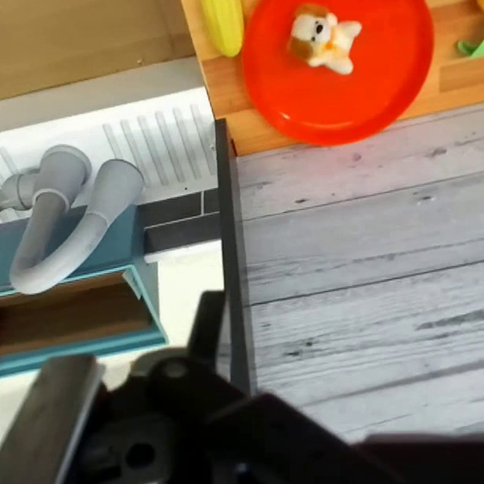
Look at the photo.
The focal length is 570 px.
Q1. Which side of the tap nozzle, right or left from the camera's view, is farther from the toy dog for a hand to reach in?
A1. left

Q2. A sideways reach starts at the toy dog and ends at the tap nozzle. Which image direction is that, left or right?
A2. left

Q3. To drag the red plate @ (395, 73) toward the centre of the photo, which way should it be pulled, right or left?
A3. left

